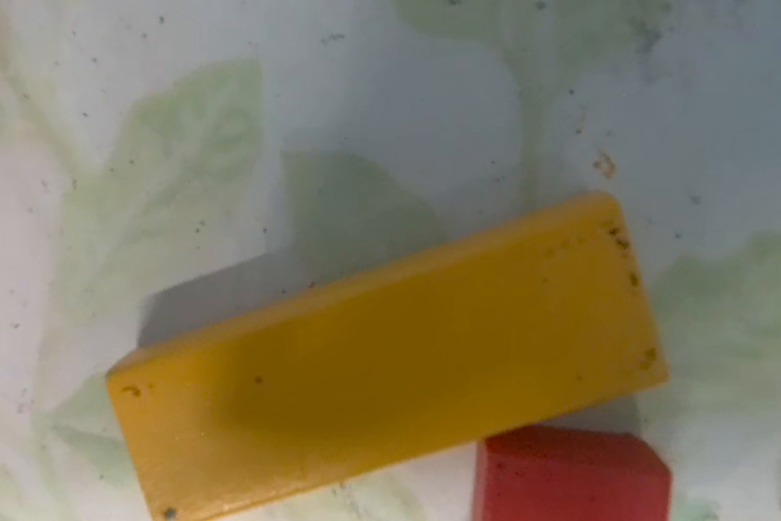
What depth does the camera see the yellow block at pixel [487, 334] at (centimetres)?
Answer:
11.5 cm
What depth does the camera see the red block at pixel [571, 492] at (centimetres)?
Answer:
11.8 cm
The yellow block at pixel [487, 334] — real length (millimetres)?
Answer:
89 mm
